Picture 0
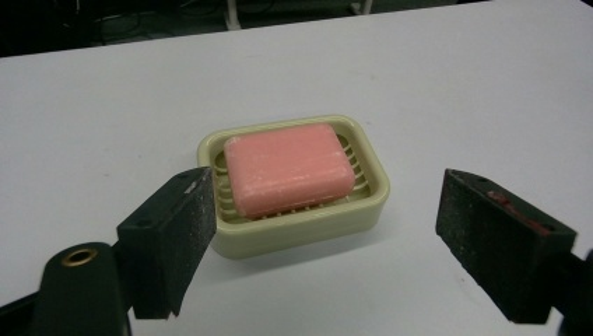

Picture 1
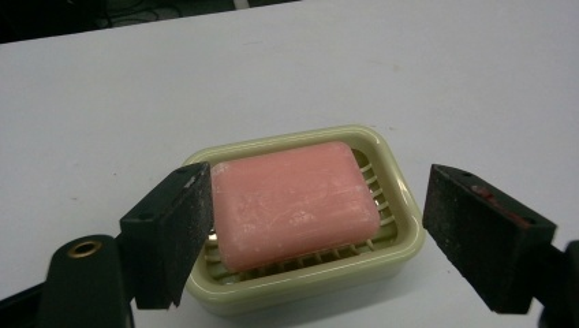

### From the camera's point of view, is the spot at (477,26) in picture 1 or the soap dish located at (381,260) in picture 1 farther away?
spot at (477,26) in picture 1

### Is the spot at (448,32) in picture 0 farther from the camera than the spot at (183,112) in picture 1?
yes

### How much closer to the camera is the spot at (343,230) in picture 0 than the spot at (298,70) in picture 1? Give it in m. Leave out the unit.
0.049

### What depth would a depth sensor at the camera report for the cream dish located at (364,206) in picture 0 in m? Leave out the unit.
0.190

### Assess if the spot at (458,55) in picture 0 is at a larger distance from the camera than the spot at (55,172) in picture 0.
yes

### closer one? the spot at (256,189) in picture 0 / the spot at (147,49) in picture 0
spot at (256,189) in picture 0

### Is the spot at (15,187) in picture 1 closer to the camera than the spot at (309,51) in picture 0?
yes

